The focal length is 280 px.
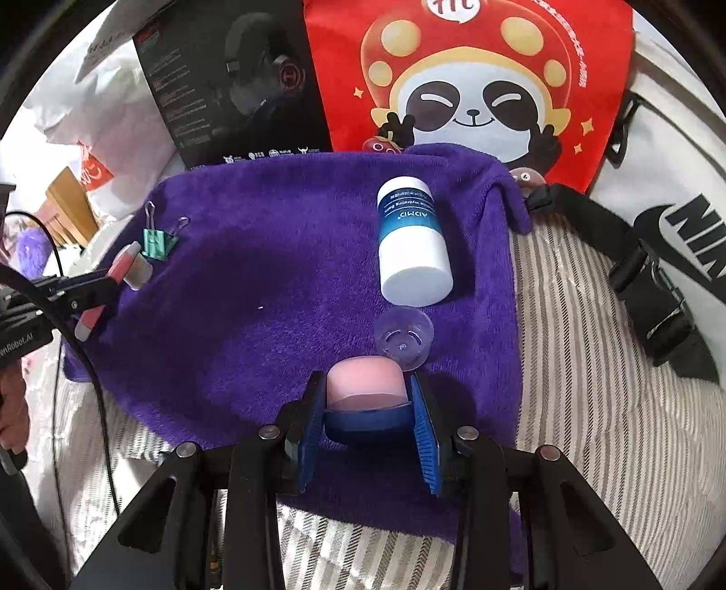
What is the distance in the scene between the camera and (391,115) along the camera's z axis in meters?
0.167

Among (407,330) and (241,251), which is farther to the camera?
(241,251)

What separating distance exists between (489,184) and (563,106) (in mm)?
92

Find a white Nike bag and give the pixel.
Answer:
[672,191]

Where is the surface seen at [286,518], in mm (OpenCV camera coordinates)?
(-40, 101, 102)

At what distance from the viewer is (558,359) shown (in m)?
0.129

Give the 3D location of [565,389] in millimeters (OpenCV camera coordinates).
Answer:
(106, 44, 119)

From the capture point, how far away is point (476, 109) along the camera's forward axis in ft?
0.474

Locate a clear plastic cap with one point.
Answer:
(404, 341)

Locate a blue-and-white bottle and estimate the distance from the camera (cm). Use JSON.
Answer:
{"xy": [411, 241], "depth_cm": 12.9}

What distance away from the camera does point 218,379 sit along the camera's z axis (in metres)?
0.139

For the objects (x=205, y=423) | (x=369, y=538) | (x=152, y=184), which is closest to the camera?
(x=369, y=538)

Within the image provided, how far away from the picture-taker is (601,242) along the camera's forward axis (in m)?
0.156

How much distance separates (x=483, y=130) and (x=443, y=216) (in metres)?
0.074

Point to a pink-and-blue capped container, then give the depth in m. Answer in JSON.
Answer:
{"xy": [365, 386], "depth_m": 0.109}

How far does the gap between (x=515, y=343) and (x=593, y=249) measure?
0.492 ft

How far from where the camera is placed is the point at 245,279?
17.4 cm

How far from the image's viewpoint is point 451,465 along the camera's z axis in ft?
0.221

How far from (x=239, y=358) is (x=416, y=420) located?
0.339 ft

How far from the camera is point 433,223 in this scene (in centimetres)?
13.7

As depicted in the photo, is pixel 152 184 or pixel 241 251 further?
pixel 152 184
